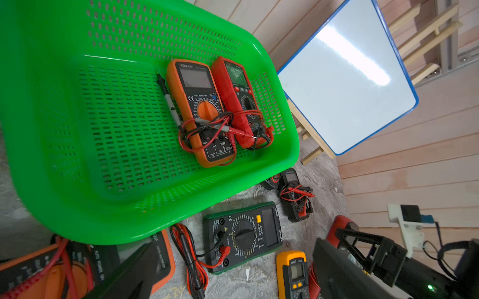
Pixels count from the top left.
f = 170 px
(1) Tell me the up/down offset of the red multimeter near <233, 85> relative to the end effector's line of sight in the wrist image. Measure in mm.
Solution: 51 mm up relative to the gripper axis.
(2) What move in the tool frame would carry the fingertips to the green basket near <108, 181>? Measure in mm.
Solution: It's 158 mm left, 36 mm down and 110 mm forward in the gripper's frame.
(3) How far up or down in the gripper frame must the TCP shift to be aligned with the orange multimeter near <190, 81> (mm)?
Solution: Move 62 mm up.
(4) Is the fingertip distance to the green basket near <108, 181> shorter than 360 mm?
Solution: yes
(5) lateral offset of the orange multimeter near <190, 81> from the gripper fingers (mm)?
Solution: 73 mm left, approximately.
